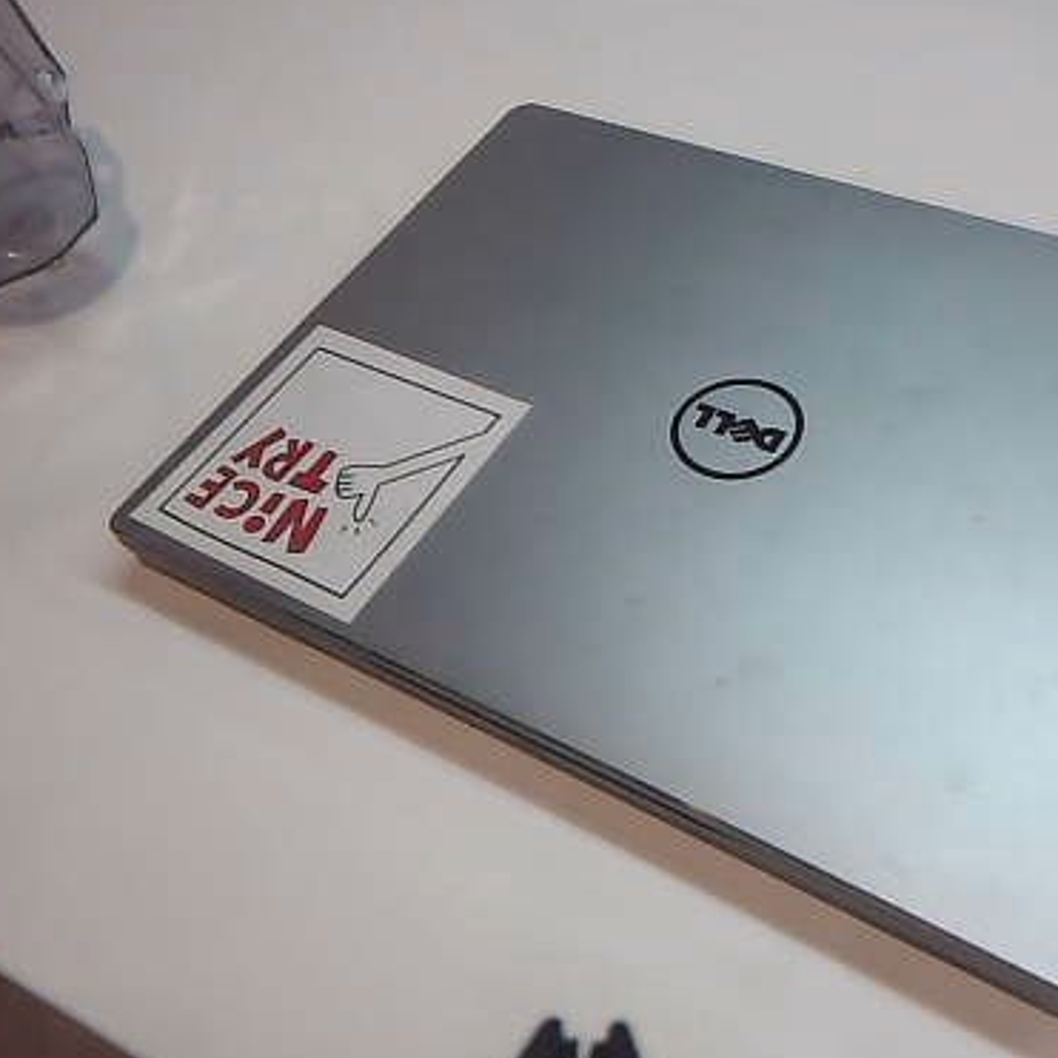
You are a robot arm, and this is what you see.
What's the white-and-red sticker at column 335, row 463's width?
Answer:
About 3.5 inches across.
What's the distance to the silver laptop at column 874, row 531 from the camera position?
Answer:
14.3 inches.
how far is the white-and-red sticker at column 335, row 463 from the silver laptop at column 874, row 531 in real life
Answer:
Somewhere around 6.7 inches.
Depth estimate for the white-and-red sticker at column 335, row 463, please.
Answer:
Roughly 15.9 inches.
